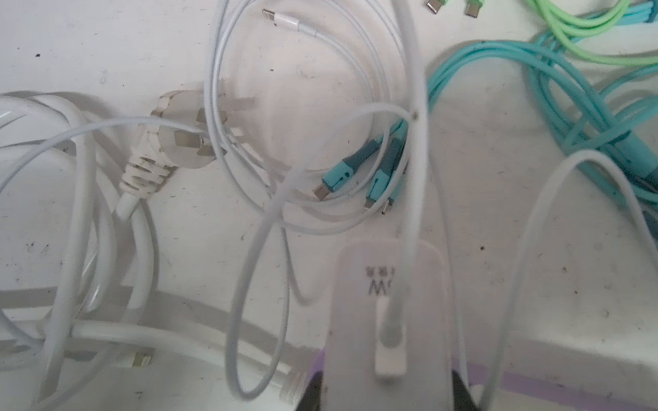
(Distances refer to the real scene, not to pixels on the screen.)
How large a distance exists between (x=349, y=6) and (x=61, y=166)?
0.18 meters

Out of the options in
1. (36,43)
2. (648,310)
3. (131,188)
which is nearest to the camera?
(648,310)

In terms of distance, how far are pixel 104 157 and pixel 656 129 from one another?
29.2 cm

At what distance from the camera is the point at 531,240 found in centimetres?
15.8

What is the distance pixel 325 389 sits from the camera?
0.08 meters

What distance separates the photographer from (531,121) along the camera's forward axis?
167 millimetres

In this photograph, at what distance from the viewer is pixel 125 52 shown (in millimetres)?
219

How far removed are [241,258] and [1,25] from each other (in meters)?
0.20

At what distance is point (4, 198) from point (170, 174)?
3.49 inches

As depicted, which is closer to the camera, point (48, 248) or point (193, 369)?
point (193, 369)

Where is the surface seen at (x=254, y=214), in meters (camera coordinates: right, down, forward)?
(-0.036, 0.004, 0.189)

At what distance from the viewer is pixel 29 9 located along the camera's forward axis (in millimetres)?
236

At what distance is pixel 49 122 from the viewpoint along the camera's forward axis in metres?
0.22

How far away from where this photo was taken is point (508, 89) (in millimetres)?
172

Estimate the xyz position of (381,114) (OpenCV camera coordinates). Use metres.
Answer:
(0.029, -0.046, 0.184)

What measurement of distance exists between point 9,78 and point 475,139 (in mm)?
265

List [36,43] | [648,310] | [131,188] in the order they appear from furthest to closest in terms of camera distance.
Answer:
[36,43]
[131,188]
[648,310]

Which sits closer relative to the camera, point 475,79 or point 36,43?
point 475,79

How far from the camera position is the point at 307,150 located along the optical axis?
0.616 ft

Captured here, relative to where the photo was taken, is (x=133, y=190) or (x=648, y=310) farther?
(x=133, y=190)

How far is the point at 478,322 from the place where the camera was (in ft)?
0.52

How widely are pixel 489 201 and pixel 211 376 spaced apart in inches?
6.10

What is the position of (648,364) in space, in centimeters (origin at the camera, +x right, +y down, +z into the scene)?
(14.5, 6.8, 14.1)
